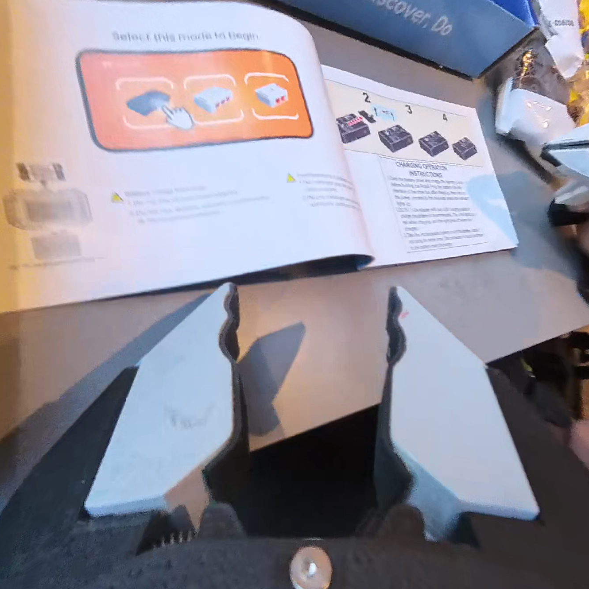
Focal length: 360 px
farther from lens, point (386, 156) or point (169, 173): point (386, 156)
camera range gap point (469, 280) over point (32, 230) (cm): 13.1
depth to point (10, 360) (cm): 12.3
